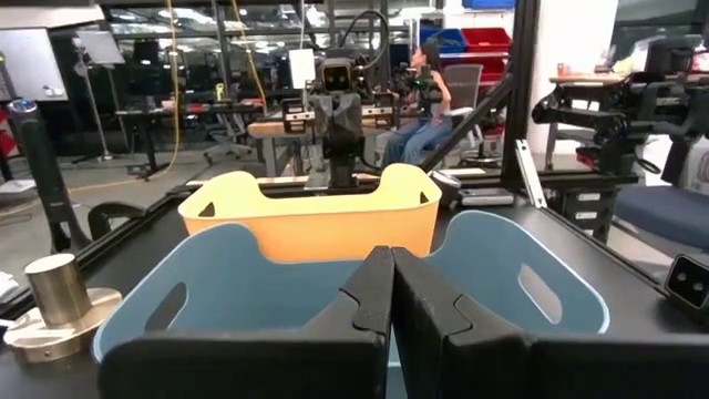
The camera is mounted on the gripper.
Prompt: Give me the depth of point (563, 186). A rough figure will do.
Response: Roughly 78 cm from the viewpoint.

Prompt: How far is point (201, 19) to point (174, 237)? A rough figure will do.
Response: Looks like 361 cm.

Prompt: Let me know the depth of point (174, 237). A rough figure will do.
Response: Its depth is about 60 cm.

Prompt: Point (538, 236) and point (201, 19): which is further from the camera?
Response: Point (201, 19) is more distant.

Prompt: Depth-wise, which is further back, point (106, 52) or point (358, 234)?
Response: Point (106, 52) lies farther out.

Prompt: Check whether the distance from the camera to point (236, 74) is below 200 cm.
Response: No.

Prompt: I want to know how far point (358, 234) is from point (106, 52). A rough figure will do.
Response: Roughly 387 cm in a straight line.

